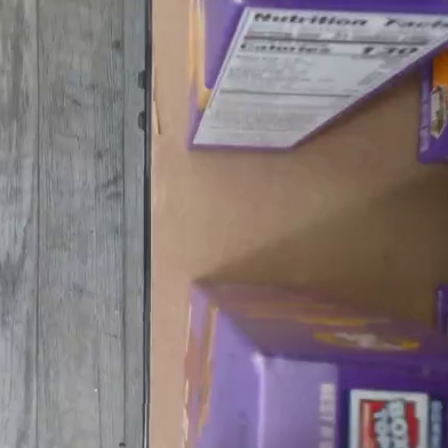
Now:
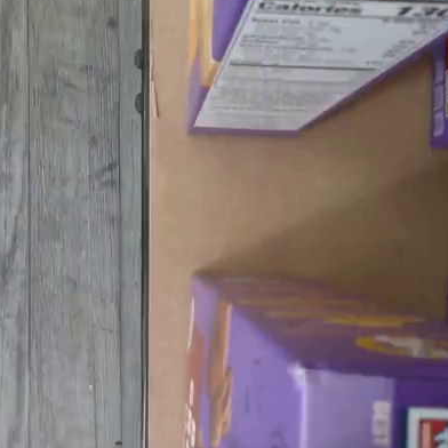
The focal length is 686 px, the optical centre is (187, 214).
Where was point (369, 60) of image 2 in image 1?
[345, 88]
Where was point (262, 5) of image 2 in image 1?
[243, 46]
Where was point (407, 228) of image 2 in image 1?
[395, 238]
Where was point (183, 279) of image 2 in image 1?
[183, 286]
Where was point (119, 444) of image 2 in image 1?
[122, 445]
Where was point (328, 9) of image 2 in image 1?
[301, 49]
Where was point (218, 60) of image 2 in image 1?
[210, 88]
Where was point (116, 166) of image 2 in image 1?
[120, 179]
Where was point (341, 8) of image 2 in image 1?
[312, 48]
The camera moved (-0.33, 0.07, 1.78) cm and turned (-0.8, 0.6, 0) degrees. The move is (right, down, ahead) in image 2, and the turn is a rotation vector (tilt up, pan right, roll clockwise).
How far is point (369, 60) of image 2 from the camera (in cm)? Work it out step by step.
Same point in image 1: (345, 88)
Lens distortion: small
Corrected for the turn = (345, 88) rotated by (0.8, -0.6, 0) degrees = (338, 78)
Parallax in x = 338 - 369 = -31 px
Pixels from centre = 338 - 187 = 151 px
Depth = (focal length · move right - pixels from centre · move ahead) / parallax = (686 · (-0.33) - 151 · 1.78) / (-31) = (-226.38 - 268.78) / (-31) = -495.16 / (-31) = 16.0 cm
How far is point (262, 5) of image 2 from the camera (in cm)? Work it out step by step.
Same point in image 1: (243, 46)
Lens distortion: small
Corrected for the turn = (243, 46) rotated by (0.8, -0.6, 0) degrees = (236, 36)
Parallax in y = 36 - 5 = 31 px
Pixels from centre = 36 - 214 = -178 px
Depth = (focal length · move down - pixels from centre · move ahead) / parallax = (686 · 0.07 - (-178) · 1.78) / 31 = (48.02 - (-316.84)) / 31 = 364.86 / 31 = 11.8 cm
